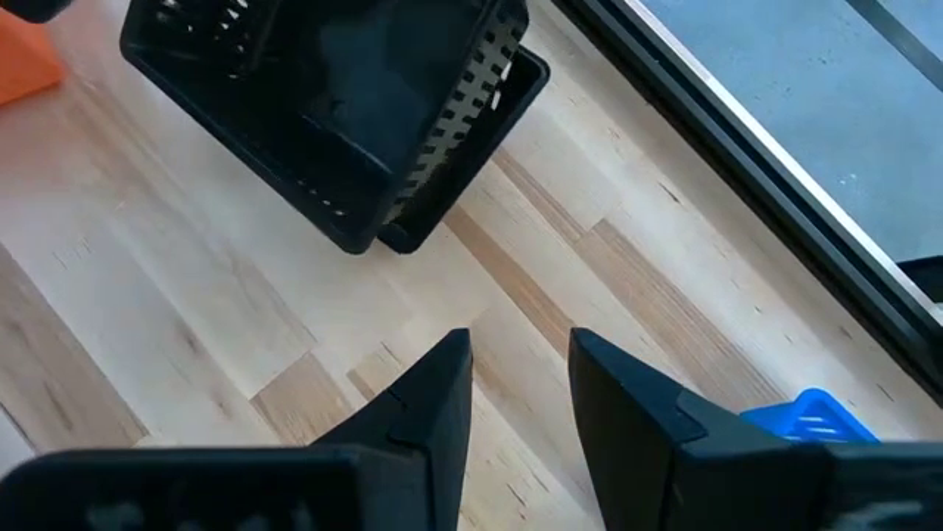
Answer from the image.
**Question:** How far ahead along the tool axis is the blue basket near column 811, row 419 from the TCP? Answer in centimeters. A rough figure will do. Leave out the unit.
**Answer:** 8

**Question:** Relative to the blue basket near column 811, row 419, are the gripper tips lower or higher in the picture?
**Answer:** higher

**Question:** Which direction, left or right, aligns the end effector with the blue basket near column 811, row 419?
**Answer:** right

